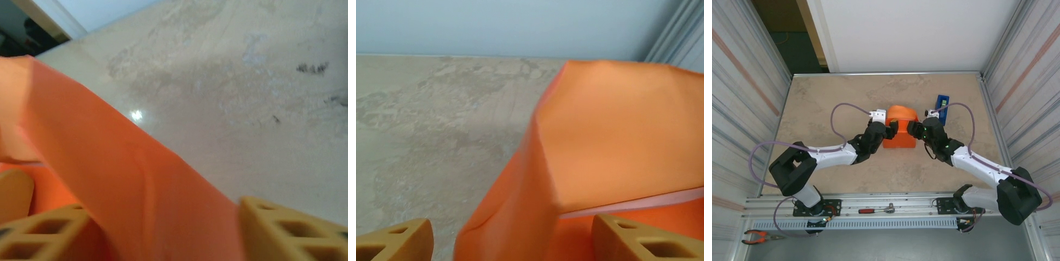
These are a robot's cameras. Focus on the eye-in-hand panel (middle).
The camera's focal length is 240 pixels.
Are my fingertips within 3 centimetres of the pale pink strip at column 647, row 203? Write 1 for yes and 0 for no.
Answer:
0
